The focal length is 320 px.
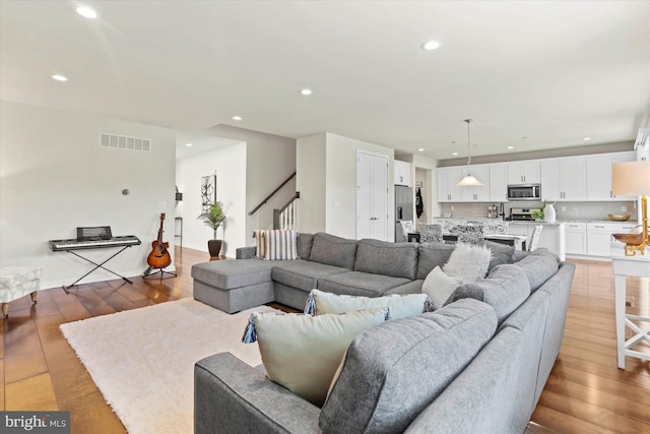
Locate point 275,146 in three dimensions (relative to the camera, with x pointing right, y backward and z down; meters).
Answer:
(-1.15, -7.48, -1.64)

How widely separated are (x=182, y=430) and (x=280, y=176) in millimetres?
6299

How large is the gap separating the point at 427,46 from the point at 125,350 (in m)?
3.52

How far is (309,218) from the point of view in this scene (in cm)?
616

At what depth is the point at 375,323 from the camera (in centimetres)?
106

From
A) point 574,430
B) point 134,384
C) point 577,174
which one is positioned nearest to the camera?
point 574,430

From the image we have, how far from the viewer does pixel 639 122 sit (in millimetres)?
5094

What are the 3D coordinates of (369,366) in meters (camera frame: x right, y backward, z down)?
(0.10, -0.72, 0.34)

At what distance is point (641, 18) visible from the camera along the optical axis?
2.34 meters

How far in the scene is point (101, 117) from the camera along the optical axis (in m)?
4.84

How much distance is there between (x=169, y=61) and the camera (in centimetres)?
301

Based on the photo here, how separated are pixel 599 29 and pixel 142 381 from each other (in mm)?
4221

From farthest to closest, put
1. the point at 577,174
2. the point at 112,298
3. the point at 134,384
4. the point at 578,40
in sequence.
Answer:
the point at 577,174, the point at 112,298, the point at 578,40, the point at 134,384

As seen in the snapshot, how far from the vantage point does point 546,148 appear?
24.8 ft

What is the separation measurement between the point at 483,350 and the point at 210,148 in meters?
7.81

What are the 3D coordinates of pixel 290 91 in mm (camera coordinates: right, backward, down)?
(-406, -3824, -1492)

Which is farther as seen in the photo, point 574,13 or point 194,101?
point 194,101

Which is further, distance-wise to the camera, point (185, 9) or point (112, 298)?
point (112, 298)

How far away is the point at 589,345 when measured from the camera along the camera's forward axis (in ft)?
8.87

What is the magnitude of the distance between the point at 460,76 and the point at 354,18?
5.24ft

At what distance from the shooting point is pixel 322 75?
3342mm

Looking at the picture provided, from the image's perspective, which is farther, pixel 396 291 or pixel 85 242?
pixel 85 242

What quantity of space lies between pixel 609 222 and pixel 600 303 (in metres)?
3.95
